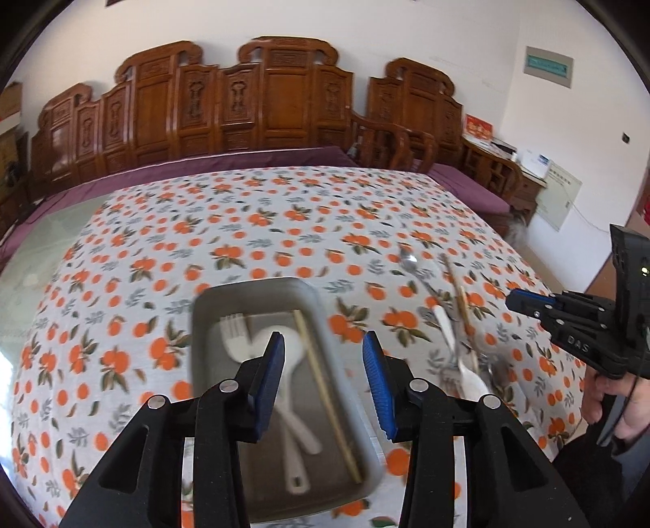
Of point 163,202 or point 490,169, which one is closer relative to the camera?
point 163,202

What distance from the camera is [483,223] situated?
54.9 cm

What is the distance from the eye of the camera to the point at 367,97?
1.14m

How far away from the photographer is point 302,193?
518mm

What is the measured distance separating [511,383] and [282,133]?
4.287ft

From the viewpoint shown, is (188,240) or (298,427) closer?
(298,427)

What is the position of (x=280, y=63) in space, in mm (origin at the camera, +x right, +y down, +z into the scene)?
(-223, -1075, 903)

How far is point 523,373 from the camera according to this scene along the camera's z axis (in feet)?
0.79

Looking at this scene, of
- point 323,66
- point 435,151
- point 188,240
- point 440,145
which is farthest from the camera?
point 440,145

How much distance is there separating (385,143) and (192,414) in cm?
100.9

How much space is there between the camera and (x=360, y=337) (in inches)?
10.67

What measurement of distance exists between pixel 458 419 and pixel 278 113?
134.1 cm

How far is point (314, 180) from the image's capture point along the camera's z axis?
0.58 metres

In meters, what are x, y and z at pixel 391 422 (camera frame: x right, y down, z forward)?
(0.021, 0.046, 0.068)

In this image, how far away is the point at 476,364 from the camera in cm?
25.2

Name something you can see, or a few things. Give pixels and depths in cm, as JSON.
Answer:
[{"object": "grey metal tray", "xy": [260, 289], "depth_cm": 24.9}, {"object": "wooden chopstick", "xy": [325, 389], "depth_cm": 21.9}, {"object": "metal spoon", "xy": [409, 259], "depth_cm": 37.9}, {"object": "white plastic fork", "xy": [234, 331], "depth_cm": 23.4}, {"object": "white spoon", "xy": [293, 345], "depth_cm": 24.9}]

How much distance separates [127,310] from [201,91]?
1198 mm

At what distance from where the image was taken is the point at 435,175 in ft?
3.47
